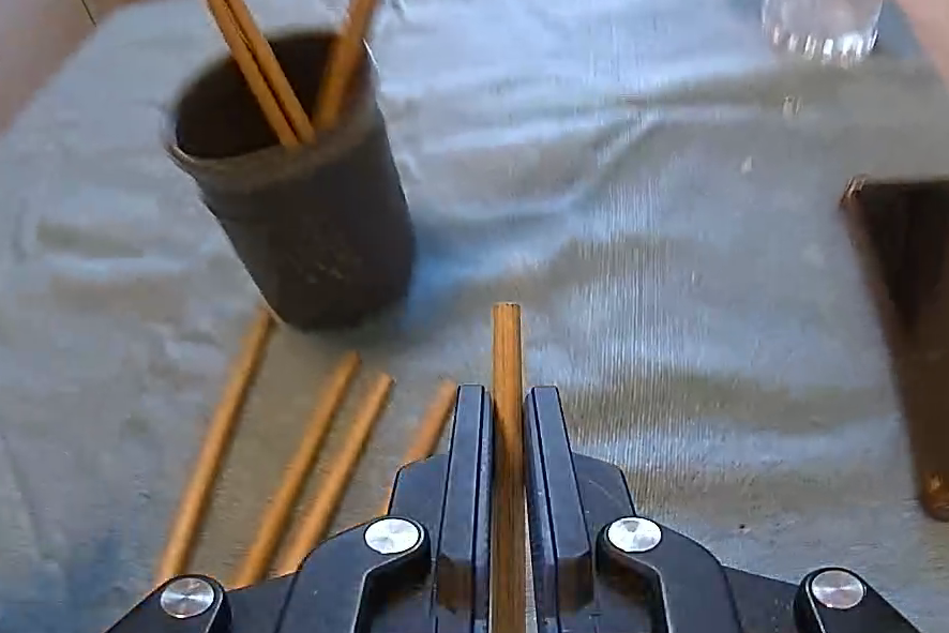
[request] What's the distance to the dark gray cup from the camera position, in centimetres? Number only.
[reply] 23.1
